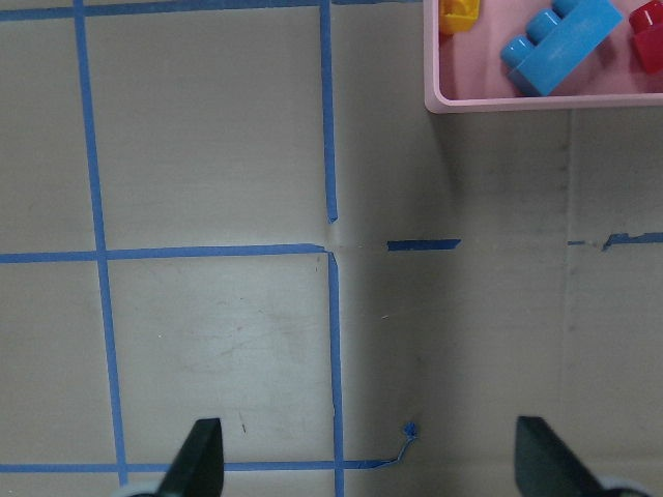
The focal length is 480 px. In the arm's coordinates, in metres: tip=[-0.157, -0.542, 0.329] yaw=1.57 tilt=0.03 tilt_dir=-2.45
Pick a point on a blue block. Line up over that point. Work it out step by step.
Blue block: at (565, 33)
Going straight down, the gripper lands at: (354, 276)
Gap right in the picture ≈ 0.188 m
Gap up in the picture ≈ 0.221 m
Picture right, in the arm's axes = (cos(yaw), sin(yaw)) = (cos(1.57), sin(1.57)) = (0.001, 1.000)
Picture up, in the arm's axes = (-sin(yaw), cos(yaw)) = (-1.000, 0.001)
Move = gap right × picture right + gap up × picture up = 0.188 × (0.001, 1.000) + 0.221 × (-1.000, 0.001) = (-0.221, 0.188) m
Goal = tip + move = (-0.157, -0.542) + (-0.221, 0.188) = (-0.378, -0.354) m
Length of the move = √((-0.221)² + 0.188²) = 0.290 m
Lined up before the move (within 0.02 m)? 0.290 ≥ 0.02, so no
